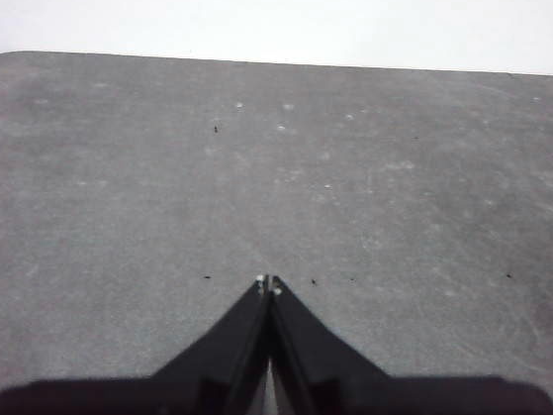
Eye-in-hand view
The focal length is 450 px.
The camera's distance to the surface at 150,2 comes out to seventy centimetres.
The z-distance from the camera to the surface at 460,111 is sixty-three centimetres.
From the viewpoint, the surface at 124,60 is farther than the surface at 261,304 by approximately fifty-nine centimetres.
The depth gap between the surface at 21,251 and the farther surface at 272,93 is thirty-one centimetres.
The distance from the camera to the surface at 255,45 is seventy-four centimetres.
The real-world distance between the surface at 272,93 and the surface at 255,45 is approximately sixteen centimetres.
